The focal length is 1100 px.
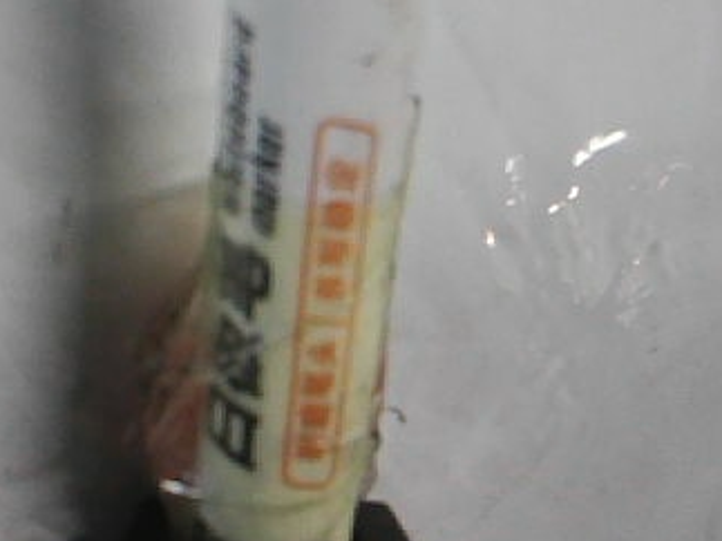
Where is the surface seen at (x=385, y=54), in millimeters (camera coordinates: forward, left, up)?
(73, -2, 14)

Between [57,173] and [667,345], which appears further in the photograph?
[667,345]

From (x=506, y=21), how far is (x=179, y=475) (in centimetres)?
6.1

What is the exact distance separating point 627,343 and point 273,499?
9.7cm

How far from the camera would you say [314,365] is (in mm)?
81

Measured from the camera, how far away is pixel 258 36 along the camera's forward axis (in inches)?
2.84

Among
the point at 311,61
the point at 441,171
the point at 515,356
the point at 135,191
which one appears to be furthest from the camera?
the point at 515,356

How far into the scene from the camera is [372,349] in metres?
0.084

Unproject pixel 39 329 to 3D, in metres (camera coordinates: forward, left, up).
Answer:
(0.091, 0.027, -0.005)

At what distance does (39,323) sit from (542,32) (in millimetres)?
68

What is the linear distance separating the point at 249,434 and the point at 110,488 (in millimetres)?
26

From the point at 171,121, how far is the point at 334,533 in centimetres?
3.7

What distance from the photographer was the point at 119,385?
0.326 feet

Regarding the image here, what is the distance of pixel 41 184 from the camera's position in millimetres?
86

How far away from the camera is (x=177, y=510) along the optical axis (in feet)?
0.321

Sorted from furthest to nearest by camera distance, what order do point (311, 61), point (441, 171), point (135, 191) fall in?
1. point (441, 171)
2. point (135, 191)
3. point (311, 61)

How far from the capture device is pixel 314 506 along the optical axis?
0.286 feet

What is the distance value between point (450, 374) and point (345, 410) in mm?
59

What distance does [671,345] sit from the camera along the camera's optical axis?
0.591 feet

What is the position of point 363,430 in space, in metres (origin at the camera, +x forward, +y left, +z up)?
(0.087, 0.000, -0.013)

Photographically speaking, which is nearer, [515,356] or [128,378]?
[128,378]

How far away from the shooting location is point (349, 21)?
0.072 m
